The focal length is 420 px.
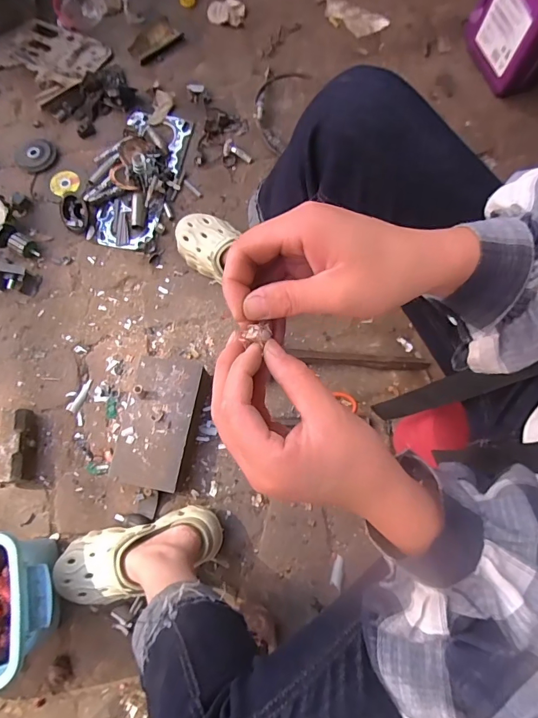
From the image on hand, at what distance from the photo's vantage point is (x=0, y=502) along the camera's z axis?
0.733 metres

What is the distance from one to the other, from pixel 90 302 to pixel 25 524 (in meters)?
0.415

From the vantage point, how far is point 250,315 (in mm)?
252

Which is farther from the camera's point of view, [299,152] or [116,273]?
[116,273]

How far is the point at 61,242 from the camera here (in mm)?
842

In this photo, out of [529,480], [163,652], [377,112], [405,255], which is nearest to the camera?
[405,255]

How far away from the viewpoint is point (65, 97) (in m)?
0.896

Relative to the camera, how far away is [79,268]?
835 millimetres

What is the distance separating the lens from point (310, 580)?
705mm

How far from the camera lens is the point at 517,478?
1.006 feet

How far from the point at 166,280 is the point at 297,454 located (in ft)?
2.211

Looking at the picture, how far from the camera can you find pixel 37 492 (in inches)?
29.05

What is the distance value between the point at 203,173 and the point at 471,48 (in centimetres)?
64.2

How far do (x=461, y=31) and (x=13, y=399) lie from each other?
1233 millimetres

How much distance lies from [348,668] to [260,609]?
1.214 ft

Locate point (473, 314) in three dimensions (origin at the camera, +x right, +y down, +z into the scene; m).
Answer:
(0.141, -0.030, 0.289)

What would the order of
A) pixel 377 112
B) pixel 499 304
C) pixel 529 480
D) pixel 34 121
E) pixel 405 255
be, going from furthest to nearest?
pixel 34 121 → pixel 377 112 → pixel 529 480 → pixel 499 304 → pixel 405 255

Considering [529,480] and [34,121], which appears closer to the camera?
[529,480]

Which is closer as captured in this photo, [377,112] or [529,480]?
[529,480]

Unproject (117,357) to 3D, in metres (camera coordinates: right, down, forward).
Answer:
(-0.290, -0.002, 0.801)

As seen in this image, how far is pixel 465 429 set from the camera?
495mm

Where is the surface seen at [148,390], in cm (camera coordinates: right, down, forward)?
(-20.9, 5.5, 72.6)

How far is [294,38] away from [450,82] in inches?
14.10
